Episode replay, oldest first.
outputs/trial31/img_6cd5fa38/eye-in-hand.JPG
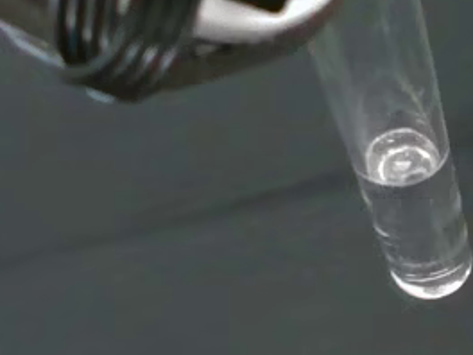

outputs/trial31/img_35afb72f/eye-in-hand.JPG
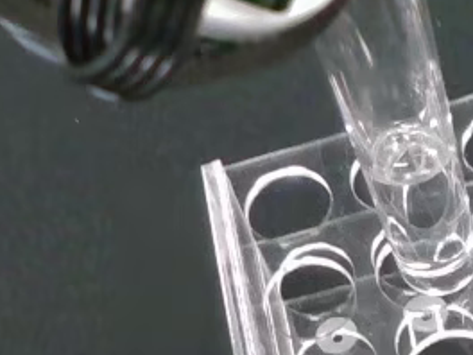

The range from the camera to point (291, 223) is 32 cm.
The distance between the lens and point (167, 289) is 32 cm.
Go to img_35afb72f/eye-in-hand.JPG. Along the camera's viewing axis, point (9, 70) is 39 cm out.
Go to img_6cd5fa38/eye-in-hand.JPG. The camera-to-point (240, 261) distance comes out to 49 cm.
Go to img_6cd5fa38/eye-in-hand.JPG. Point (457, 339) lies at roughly 46 cm from the camera.
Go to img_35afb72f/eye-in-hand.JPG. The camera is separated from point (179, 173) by 35 cm.
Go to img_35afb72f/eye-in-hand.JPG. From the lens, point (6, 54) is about 39 cm away.
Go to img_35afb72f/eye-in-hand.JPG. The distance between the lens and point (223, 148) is 35 cm.
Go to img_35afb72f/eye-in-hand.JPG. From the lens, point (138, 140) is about 36 cm away.
